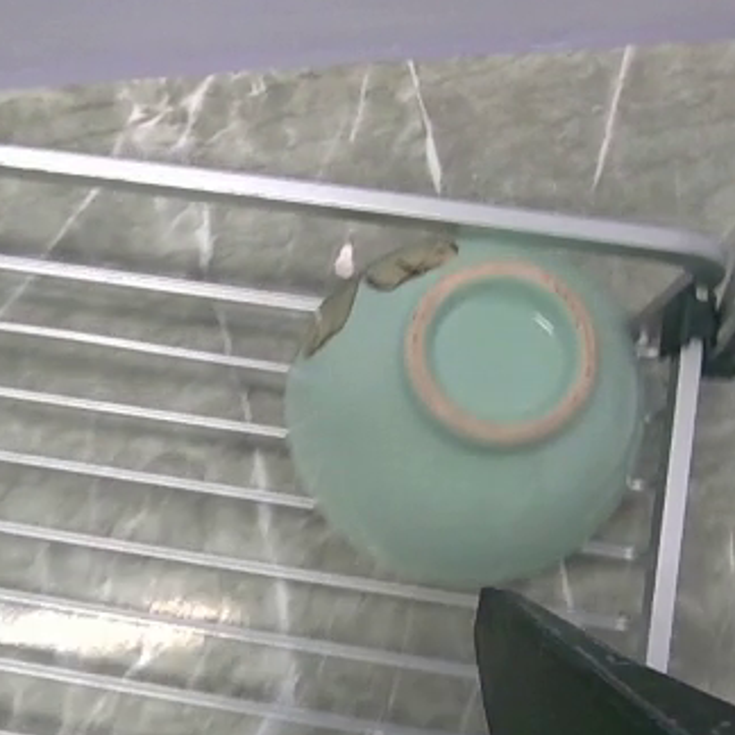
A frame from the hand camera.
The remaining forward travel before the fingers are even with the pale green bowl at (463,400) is 9.5 cm.
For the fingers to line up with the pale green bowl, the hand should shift 6.2 cm to the right.
